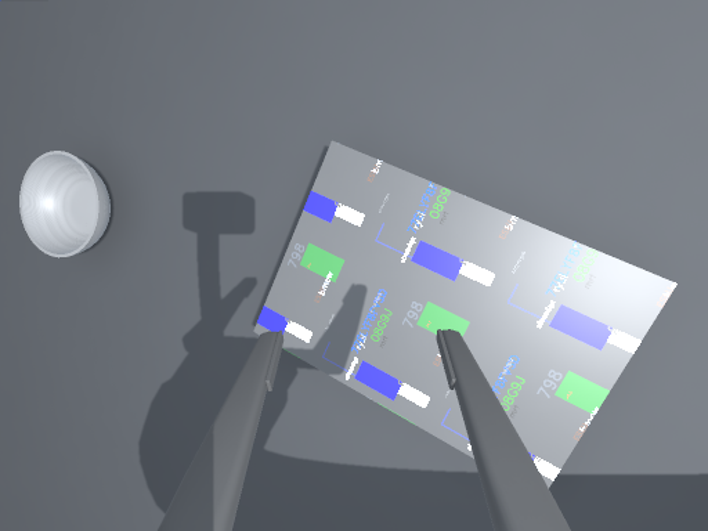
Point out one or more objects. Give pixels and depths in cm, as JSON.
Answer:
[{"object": "book", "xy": [468, 277], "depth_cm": 24.1}, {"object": "bowl", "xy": [64, 203], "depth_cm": 35.3}]

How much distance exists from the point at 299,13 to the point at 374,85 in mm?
90

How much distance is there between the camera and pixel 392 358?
25.8 cm

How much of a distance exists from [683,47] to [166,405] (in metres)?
0.502

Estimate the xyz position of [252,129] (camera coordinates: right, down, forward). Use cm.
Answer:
(-8.9, -11.9, 30.0)

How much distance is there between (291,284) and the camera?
0.275 metres

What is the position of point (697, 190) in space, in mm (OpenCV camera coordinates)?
(223, -49, 222)

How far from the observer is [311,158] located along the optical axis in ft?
0.943

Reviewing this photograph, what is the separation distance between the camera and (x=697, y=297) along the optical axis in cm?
22.6

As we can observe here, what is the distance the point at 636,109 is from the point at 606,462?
0.805 ft

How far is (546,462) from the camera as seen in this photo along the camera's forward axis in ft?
0.772

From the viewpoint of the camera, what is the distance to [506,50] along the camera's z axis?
0.245m

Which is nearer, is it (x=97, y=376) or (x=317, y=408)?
(x=317, y=408)

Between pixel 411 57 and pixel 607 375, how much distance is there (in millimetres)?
263

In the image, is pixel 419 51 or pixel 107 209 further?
pixel 107 209

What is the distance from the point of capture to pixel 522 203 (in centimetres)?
24.9

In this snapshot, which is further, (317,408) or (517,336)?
(317,408)

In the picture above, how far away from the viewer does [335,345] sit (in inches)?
10.59
